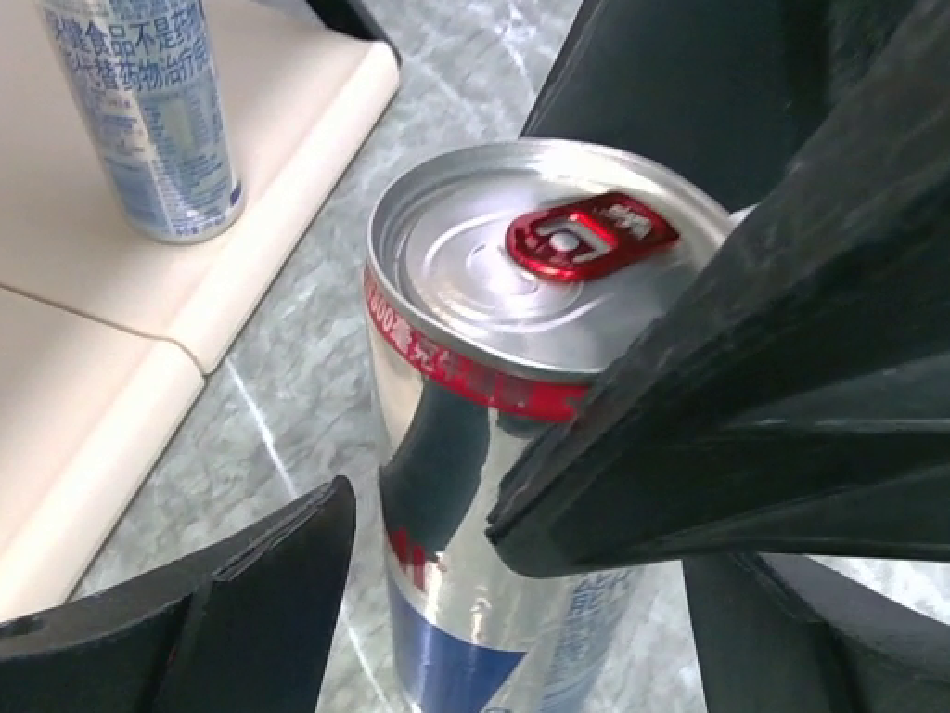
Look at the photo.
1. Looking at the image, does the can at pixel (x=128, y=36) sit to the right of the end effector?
Nope.
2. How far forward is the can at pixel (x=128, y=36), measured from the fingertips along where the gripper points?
0.171 meters.
